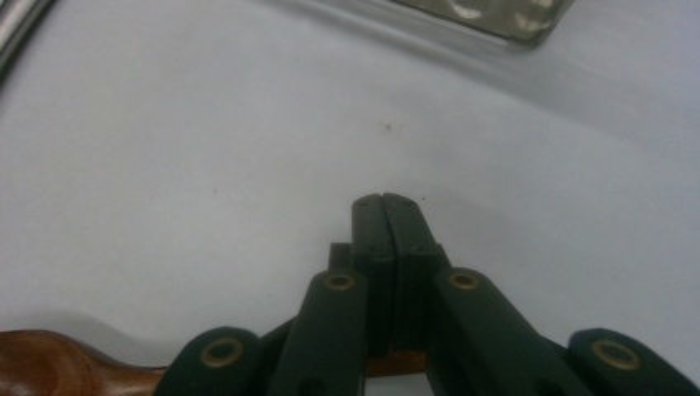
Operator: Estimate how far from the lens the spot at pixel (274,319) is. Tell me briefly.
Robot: Looks like 0.124 metres.
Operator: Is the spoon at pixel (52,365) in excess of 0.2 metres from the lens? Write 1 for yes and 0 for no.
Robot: 0
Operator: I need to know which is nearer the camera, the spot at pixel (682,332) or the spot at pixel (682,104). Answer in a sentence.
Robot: That would be the spot at pixel (682,332).
